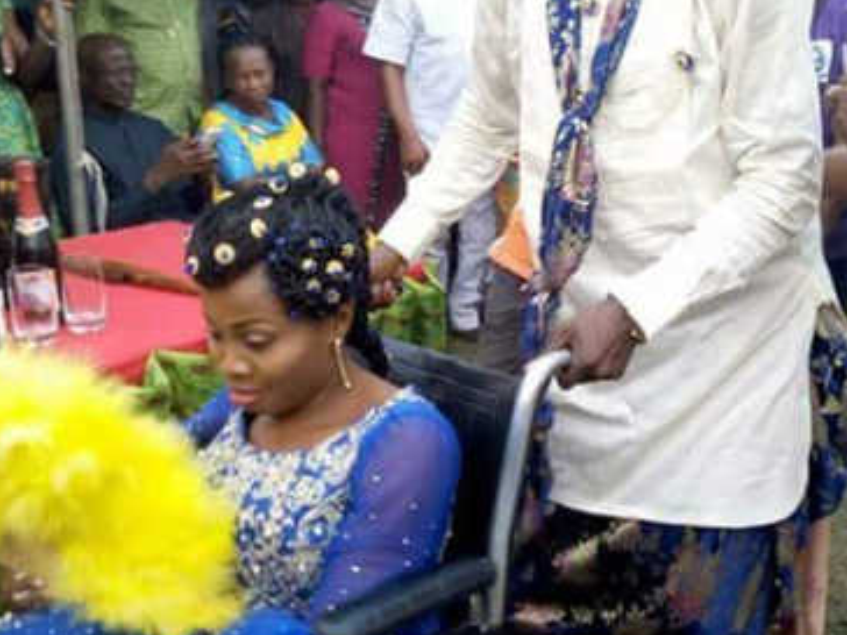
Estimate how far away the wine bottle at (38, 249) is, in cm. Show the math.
Opposite edges: (33, 161), (32, 338)
Actual span ~ 39.3 cm
Span in the image = sqrt((33 - 32)**2 + (338 - 161)**2) = 177 px
Focal length ~ 1210 px
Distance = focal length * actual span / span in the image = 1210 * 39.3 / 177 = 268.7 cm
